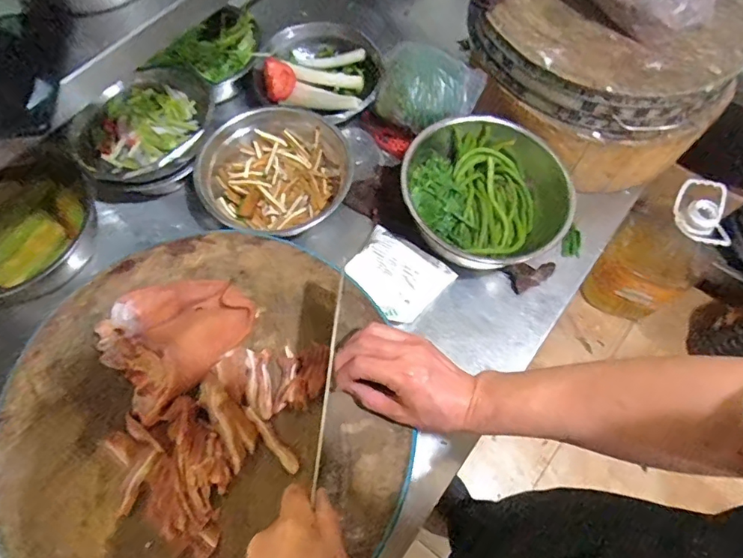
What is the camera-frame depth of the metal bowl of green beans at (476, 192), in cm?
72.5
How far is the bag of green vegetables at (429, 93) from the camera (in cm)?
76.7
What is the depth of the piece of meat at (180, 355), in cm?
51.4
